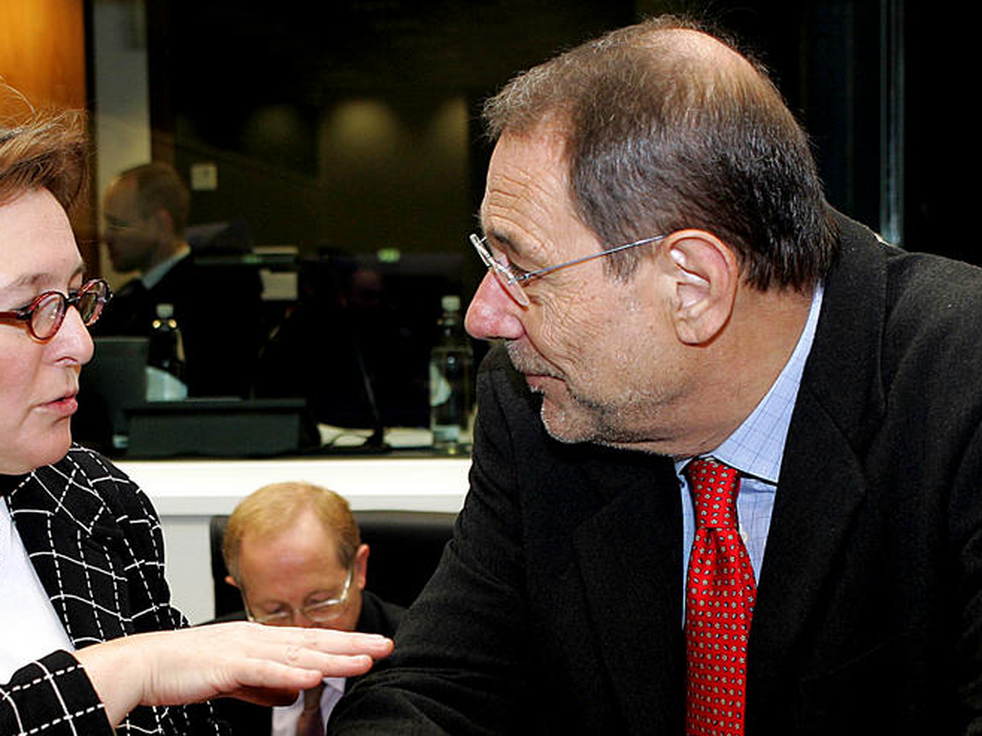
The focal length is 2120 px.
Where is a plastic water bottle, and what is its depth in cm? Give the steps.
Position in the image: (451, 382)
Opposite edges: (449, 453), (451, 296)
Size in the image = √((451 - 449)² + (453 - 296)²) = 157 px
Actual size ≈ 22.2 cm
Distance = focal length · actual size / size in the image = 2120 · 22.2 / 157 = 299.8 cm
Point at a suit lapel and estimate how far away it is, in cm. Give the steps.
Position in the image: (821, 459)
Opposite edges: (748, 729), (872, 235)
Size in the image = √((872 - 748)² + (729 - 235)²) = 509 px
Actual size ≈ 32.2 cm
Distance = focal length · actual size / size in the image = 2120 · 32.2 / 509 = 134.1 cm
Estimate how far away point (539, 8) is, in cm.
301.1
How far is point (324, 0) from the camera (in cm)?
308.6
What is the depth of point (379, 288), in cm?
300.4
